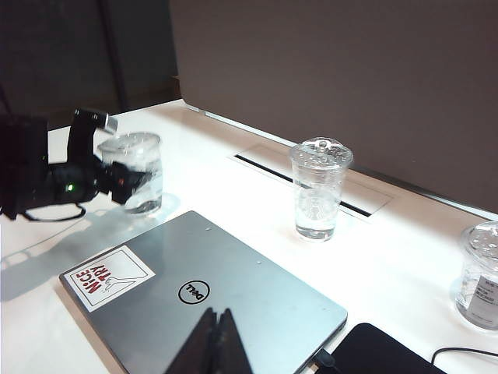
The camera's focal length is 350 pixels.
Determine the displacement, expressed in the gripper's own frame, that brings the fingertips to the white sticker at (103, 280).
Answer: Left 0.202 m, down 0.281 m and forward 0.280 m.
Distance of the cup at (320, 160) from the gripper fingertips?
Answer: 0.436 m.
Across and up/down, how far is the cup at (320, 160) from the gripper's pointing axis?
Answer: Right 0.098 m and down 0.154 m.
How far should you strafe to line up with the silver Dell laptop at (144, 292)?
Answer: Left 0.139 m.
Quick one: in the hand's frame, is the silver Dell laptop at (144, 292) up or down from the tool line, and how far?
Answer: Down 0.279 m.
